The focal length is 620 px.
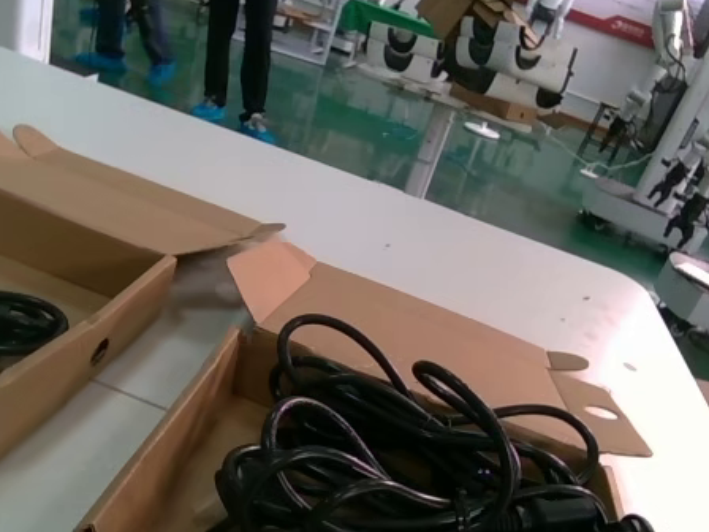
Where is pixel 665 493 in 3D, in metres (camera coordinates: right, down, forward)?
(0.223, 0.163, 0.429)

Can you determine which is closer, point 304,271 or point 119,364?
point 119,364

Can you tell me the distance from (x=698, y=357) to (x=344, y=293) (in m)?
2.043

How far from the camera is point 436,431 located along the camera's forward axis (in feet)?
1.129

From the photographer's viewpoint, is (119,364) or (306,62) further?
(306,62)

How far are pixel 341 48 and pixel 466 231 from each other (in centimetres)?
393.2

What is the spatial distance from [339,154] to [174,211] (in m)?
2.391

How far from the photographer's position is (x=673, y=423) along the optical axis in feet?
1.690

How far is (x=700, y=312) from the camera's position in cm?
203.9

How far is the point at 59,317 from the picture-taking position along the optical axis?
1.225 ft

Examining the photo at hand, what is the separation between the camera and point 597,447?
0.352 meters

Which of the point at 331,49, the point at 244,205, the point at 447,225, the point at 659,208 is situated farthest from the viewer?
the point at 331,49

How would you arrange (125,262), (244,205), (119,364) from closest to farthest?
(119,364) < (125,262) < (244,205)

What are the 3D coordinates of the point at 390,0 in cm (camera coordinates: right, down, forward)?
(25.8, -190.3, 453.0)

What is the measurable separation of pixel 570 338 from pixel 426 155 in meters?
1.336

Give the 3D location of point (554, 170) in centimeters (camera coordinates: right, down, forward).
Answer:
(122.6, -58.5, 379.4)

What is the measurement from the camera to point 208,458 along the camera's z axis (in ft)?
1.144

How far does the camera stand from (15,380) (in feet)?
0.966

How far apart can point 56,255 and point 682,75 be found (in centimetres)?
319.3

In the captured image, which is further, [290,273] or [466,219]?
[466,219]

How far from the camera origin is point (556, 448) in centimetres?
37.3

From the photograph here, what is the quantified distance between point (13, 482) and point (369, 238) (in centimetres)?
44.0

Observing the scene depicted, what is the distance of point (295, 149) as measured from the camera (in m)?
2.838
